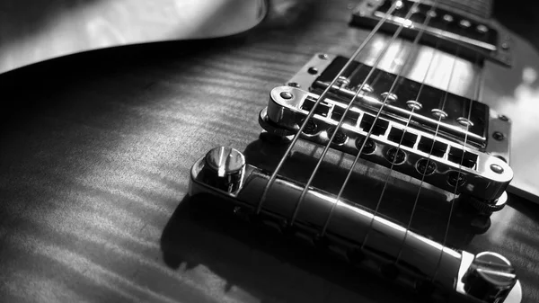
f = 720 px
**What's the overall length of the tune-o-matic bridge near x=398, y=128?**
8.3 centimeters

